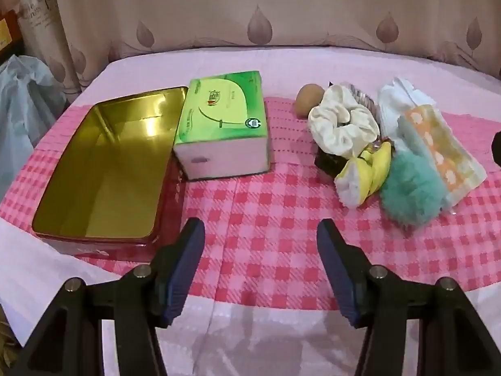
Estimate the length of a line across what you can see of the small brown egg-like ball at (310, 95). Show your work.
Real size ≈ 5.3 cm
Endpoints: (295, 113), (319, 85)
Size in pixels = √((319 − 295)² + (113 − 85)²) = 37 px
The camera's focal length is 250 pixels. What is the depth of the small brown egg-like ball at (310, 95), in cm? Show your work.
Depth = focal length × real size ÷ size in pixels = 250 × 5.3 ÷ 37 = 35.8 cm
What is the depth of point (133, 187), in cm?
28.5
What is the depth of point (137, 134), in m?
0.351
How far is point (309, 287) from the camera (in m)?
0.192
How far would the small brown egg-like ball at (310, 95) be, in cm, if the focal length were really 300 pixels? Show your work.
Depth = focal length × real size ÷ size in pixels = 300 × 5.3 ÷ 37 = 43.0 cm
